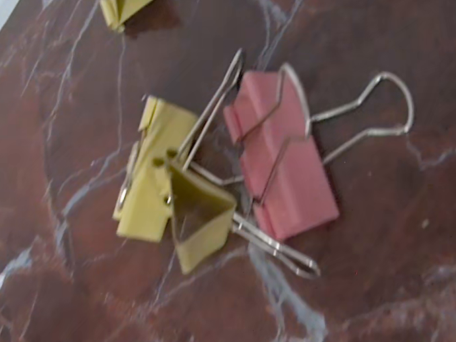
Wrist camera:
- How far should the jaws open to grab the pink clip (centimetres)?
- 2.7 cm
- Quick question, how long is the pink clip?
A: 5.1 cm
B: 38.0 cm
C: 19.5 cm
D: 10.0 cm
- A
